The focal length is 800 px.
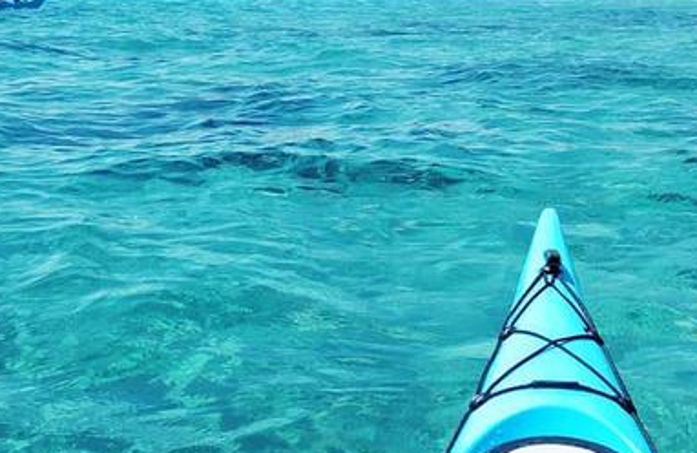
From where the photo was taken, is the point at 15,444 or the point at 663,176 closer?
the point at 15,444

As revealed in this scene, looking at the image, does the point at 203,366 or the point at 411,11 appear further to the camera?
the point at 411,11

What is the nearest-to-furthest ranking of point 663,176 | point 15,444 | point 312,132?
point 15,444, point 663,176, point 312,132

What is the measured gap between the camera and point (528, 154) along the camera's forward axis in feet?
37.6

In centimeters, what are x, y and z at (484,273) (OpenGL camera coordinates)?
(127, -43, -734)

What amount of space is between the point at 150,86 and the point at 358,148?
28.3 feet

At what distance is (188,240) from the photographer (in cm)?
839

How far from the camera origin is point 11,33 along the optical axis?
113ft

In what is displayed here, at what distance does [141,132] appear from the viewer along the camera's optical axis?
13691 mm

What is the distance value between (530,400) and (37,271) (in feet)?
18.9

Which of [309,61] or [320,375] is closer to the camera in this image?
[320,375]

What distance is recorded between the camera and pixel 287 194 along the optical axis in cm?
986

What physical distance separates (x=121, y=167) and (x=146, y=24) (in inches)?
1308

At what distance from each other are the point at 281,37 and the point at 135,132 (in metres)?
20.9

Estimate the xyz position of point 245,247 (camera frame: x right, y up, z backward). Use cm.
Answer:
(-97, -20, -811)

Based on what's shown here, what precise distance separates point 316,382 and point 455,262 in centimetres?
249

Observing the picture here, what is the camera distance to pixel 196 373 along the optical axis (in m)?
5.83

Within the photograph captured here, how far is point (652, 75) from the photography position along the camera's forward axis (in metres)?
19.2

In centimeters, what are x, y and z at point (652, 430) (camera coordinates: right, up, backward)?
(184, -125, -466)

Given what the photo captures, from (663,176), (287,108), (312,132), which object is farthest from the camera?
(287,108)

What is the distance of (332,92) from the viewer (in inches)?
705

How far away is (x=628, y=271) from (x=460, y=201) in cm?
279

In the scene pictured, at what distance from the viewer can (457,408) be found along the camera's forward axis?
515 centimetres
